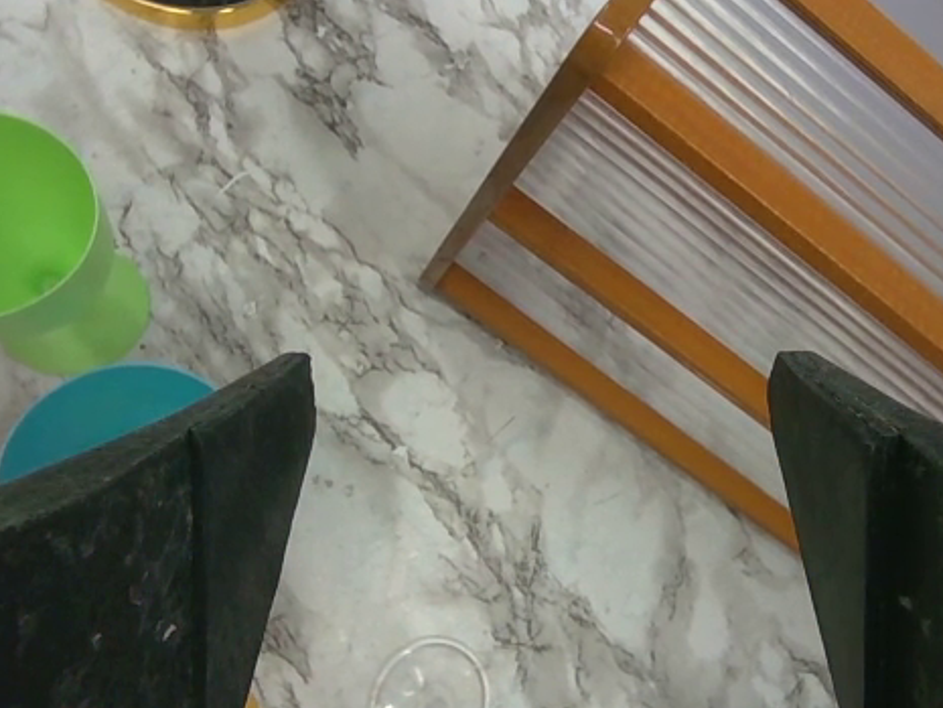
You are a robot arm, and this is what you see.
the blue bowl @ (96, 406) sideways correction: 17.0 centimeters left
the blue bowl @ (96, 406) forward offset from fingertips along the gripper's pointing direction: 6.8 centimeters
